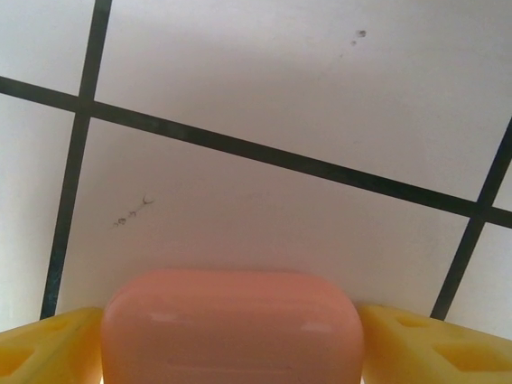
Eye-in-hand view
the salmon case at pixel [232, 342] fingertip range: 2.1 cm
